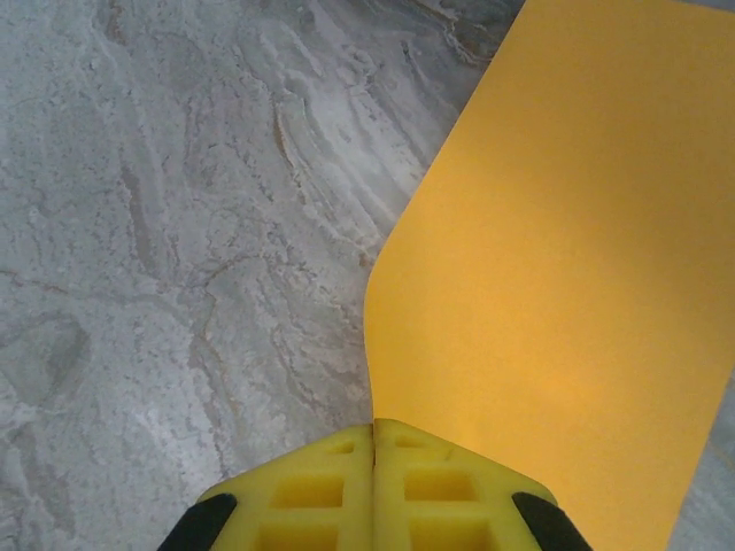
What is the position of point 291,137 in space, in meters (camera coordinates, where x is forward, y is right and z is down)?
(0.162, -0.028, -0.050)

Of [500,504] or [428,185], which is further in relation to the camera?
[428,185]

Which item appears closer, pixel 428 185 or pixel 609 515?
pixel 609 515

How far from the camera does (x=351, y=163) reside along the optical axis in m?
0.156

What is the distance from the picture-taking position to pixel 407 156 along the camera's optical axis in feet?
0.508

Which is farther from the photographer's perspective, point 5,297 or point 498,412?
point 5,297

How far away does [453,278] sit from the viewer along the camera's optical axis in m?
0.135

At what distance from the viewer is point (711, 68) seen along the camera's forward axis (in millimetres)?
141

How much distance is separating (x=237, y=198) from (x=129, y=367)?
0.216ft

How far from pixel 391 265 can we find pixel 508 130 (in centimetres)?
6.0

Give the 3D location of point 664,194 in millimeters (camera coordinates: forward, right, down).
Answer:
(132, 88, -24)

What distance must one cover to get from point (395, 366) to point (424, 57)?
11.4 centimetres

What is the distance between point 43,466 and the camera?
136 mm

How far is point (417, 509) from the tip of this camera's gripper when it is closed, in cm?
3.4

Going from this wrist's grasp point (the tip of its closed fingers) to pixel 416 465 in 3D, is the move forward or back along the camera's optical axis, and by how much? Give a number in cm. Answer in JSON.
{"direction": "back", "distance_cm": 2.2}

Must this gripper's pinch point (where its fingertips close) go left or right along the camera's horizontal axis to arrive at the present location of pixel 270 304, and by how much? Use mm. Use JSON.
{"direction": "left", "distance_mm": 33}

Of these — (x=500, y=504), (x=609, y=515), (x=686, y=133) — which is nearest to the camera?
(x=500, y=504)

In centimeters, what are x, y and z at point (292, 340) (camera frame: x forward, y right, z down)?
(14.0, -2.4, 2.0)

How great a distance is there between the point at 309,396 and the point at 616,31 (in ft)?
0.517

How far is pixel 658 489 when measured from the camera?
114mm

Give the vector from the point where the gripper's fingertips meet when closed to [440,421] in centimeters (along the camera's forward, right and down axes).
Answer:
(3.0, 1.9, 0.5)

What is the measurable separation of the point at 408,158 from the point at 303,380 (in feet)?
0.268

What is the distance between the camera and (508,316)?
12.9cm

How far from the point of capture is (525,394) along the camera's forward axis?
0.401ft

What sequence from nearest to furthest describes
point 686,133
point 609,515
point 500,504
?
1. point 500,504
2. point 609,515
3. point 686,133

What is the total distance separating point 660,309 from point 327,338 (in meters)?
0.096

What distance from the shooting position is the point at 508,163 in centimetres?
14.3
